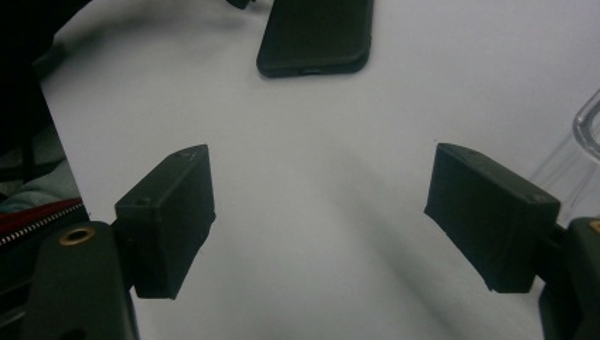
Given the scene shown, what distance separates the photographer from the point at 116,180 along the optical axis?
8.49 inches

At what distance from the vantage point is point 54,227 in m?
0.214

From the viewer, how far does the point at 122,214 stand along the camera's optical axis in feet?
0.220

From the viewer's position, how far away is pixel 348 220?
0.517 ft

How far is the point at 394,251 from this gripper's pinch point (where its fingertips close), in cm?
5.8

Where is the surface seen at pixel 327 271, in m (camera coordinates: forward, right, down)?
(0.149, 0.014, 0.049)

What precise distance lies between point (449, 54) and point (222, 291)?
189 millimetres

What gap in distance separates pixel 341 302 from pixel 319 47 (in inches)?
6.10

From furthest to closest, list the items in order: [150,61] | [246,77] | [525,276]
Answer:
[150,61] > [246,77] > [525,276]

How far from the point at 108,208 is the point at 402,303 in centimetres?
19.1

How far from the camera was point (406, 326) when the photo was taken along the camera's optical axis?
0.130 m

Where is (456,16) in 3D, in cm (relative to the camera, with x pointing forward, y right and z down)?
(19.8, 10.2, -9.9)

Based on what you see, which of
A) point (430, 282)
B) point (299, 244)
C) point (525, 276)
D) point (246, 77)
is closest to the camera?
point (525, 276)

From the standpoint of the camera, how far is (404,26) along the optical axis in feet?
0.675

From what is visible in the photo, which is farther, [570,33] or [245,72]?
[245,72]

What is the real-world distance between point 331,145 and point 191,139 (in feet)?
0.327

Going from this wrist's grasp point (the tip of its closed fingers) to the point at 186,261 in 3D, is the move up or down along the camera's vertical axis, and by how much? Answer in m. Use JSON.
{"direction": "down", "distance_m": 0.018}

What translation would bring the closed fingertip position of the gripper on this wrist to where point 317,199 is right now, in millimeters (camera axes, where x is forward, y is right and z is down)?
(55, 1, 9)

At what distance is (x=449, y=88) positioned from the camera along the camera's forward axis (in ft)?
0.575

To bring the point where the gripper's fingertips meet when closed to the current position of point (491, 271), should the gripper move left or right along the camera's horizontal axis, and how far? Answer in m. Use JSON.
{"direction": "right", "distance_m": 0.041}

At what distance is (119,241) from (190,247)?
0.065 ft

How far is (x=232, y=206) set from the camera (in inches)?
7.10

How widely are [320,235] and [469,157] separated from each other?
87 millimetres

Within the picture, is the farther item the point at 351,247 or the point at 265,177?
the point at 265,177

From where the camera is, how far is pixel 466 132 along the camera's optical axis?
0.161 m

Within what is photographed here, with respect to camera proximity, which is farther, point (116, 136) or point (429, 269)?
point (116, 136)

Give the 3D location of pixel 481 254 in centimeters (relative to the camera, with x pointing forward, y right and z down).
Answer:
(8.3, 5.0, 2.3)
